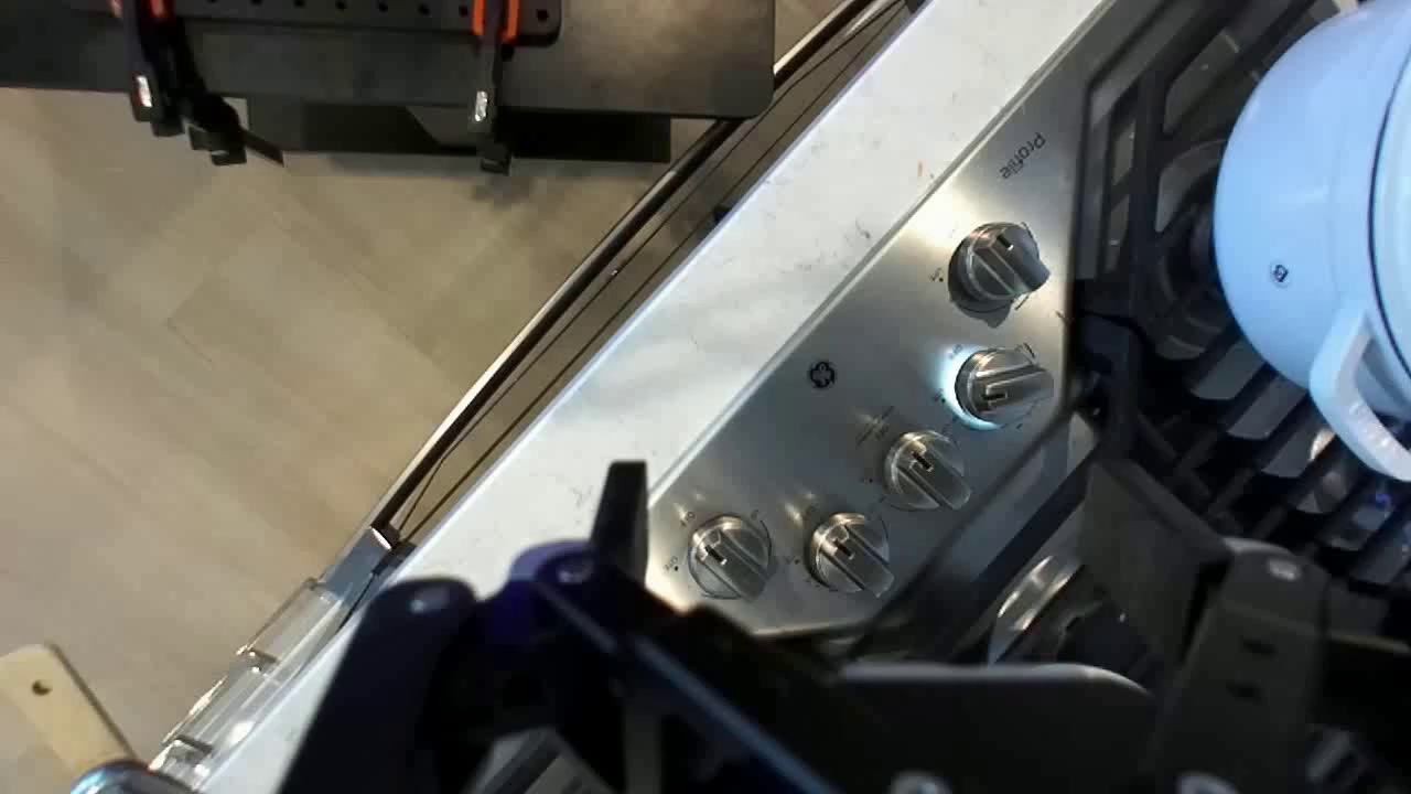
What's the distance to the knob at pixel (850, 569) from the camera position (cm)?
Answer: 43.8 centimeters
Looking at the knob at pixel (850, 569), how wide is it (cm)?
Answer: 4.2 centimeters
